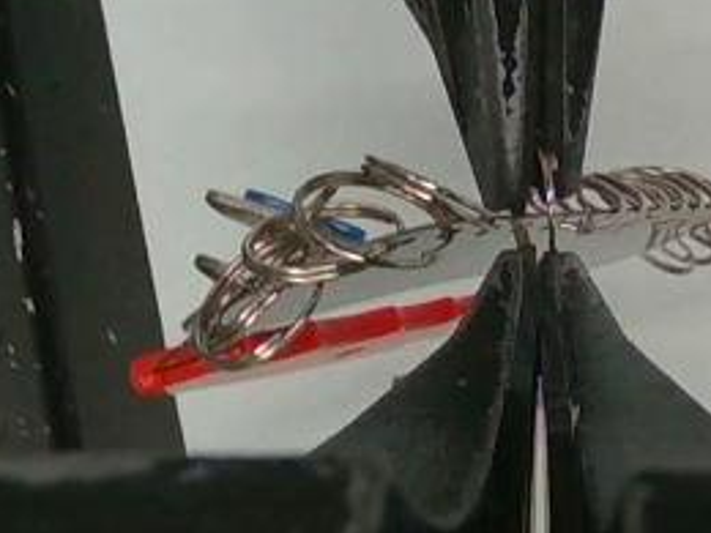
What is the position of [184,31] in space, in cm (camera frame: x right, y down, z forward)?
(-6.7, -9.4, 43.8)

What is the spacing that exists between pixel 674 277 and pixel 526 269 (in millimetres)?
318

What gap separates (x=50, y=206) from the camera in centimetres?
42.4

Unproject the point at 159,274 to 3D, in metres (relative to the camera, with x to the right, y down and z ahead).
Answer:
(-0.071, 0.002, 0.421)

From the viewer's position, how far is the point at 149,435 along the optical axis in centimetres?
41.2

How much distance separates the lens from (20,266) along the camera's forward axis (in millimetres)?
417

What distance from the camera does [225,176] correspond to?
0.43 m

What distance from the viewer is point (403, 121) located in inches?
17.20

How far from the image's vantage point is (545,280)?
12.7 cm

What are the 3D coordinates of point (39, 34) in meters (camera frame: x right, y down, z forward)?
(-0.121, -0.091, 0.435)

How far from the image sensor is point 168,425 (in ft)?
1.35

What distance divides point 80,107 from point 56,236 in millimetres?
50

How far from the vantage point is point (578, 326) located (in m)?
0.11

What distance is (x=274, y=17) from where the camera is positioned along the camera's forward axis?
44.2cm

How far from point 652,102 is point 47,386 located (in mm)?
262

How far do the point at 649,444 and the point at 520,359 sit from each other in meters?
0.02
